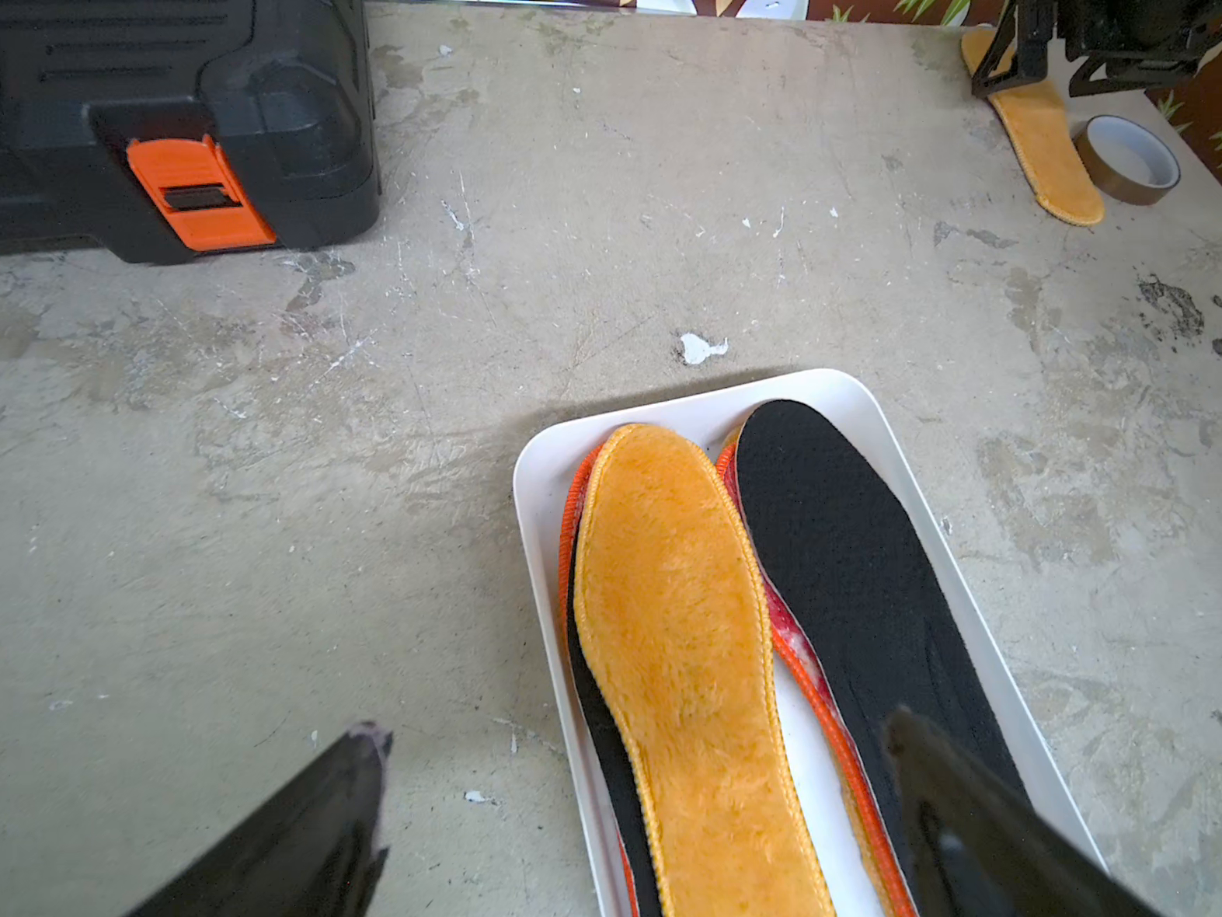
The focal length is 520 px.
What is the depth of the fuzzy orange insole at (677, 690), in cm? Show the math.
Real span ≈ 6.7 cm
Edge pixels: (609, 706), (772, 670)
Apparent span = √((772 − 609)² + (706 − 670)²) = 167 px
Distance from the camera = focal length × real span / apparent span = 520 × 6.7 / 167 = 20.9 cm
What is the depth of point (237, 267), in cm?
28.8
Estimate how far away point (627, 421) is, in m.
0.259
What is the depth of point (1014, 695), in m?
0.239
